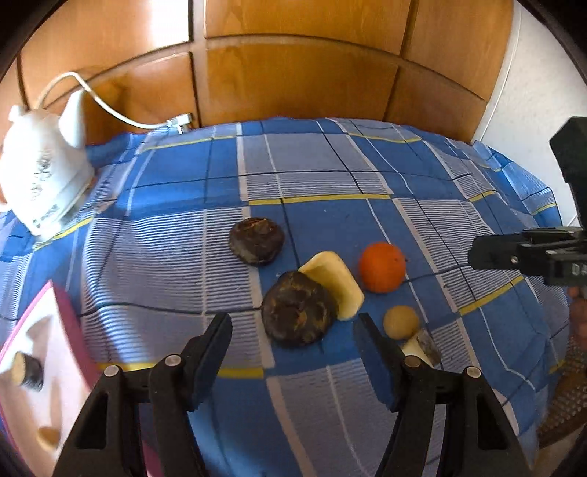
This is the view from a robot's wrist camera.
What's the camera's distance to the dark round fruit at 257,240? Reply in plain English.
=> It's roughly 16.9 cm from the lens.
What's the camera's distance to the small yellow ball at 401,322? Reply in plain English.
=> It's roughly 14.1 cm from the lens.
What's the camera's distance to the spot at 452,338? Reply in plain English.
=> It's roughly 15.2 cm from the lens.
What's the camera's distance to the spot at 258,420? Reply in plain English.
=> It's roughly 11.0 cm from the lens.
